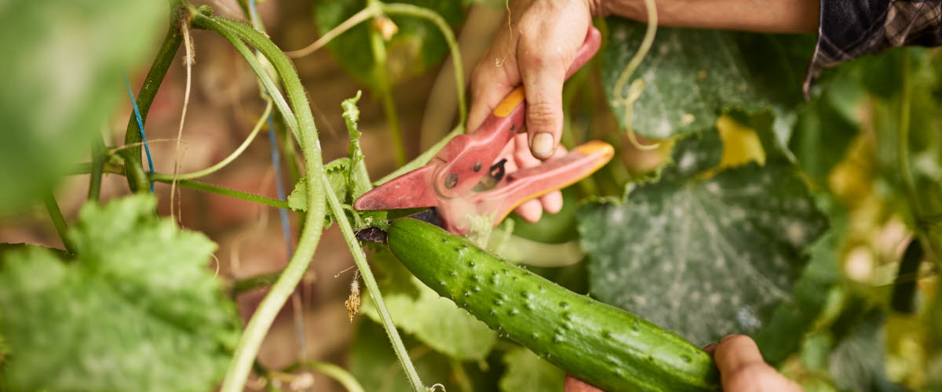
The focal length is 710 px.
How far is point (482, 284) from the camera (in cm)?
37.4
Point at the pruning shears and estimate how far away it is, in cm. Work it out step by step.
Location: (480, 170)
Edge pixels: (361, 236), (604, 142)
Span in pixels = √((604 − 361)² + (236 − 142)²) = 261 px
Actual span ≈ 15.6 cm
Distance from the camera = focal length × actual span / span in pixels = 710 × 15.6 / 261 = 42.4 cm
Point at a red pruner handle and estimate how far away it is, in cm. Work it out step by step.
Location: (527, 185)
Edge pixels: (443, 221), (613, 150)
Span in pixels = √((613 − 443)² + (221 − 150)²) = 184 px
Actual span ≈ 11.8 cm
Distance from the camera = focal length × actual span / span in pixels = 710 × 11.8 / 184 = 45.5 cm
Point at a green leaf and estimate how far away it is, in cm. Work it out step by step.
Location: (702, 242)
Edge pixels: (589, 269), (823, 216)
Span in pixels = √((823 − 589)² + (269 − 216)²) = 240 px
Actual span ≈ 18.3 cm
Distance from the camera = focal length × actual span / span in pixels = 710 × 18.3 / 240 = 54.1 cm
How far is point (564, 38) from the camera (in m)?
0.437
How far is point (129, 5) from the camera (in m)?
0.214
